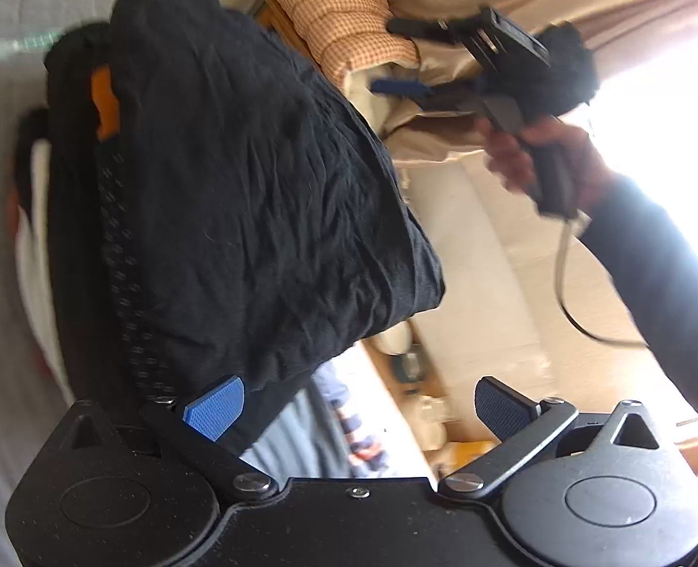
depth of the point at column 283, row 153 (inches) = 9.2
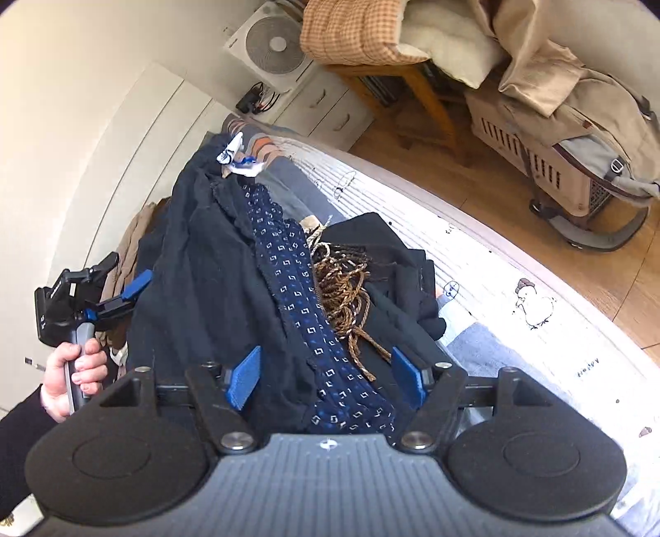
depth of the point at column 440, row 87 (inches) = 35.1
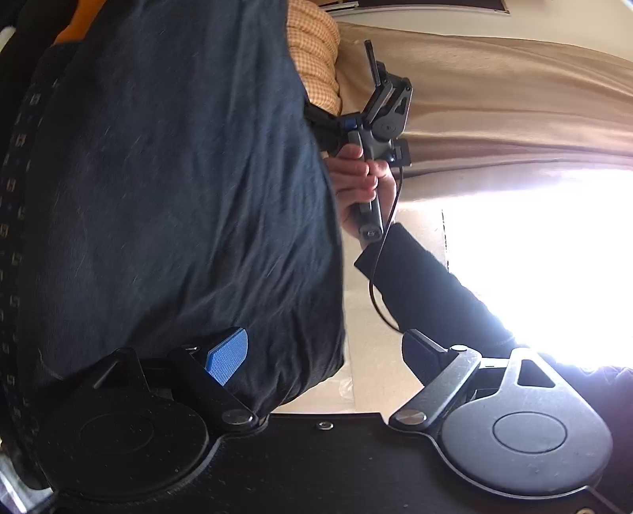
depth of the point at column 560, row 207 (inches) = 34.3
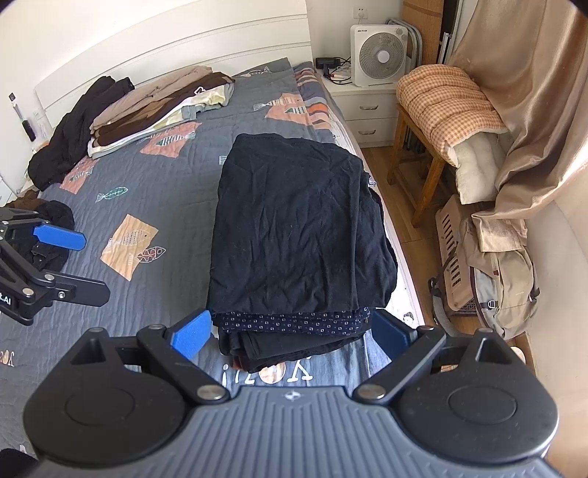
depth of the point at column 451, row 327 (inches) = 37.6
